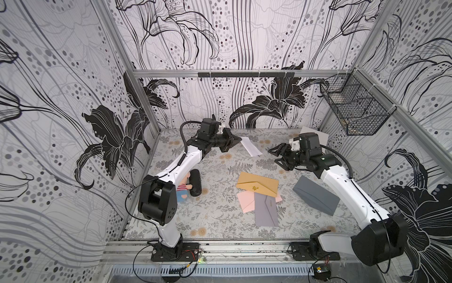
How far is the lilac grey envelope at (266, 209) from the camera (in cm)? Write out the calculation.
Actual size ≈ 11.3 cm
Opposite edges: (255, 209), (277, 209)
Size in pixels = 277 - 255 = 22 px
Focal length ≈ 170 px
Depth = focal length · actual size / size in pixels = 170 · 11.3 / 22 = 87.3 cm
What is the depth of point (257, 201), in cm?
90.0
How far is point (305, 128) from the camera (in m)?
1.038
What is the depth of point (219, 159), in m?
1.075
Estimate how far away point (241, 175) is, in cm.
100.5
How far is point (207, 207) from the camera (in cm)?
88.4
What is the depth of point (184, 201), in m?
0.899
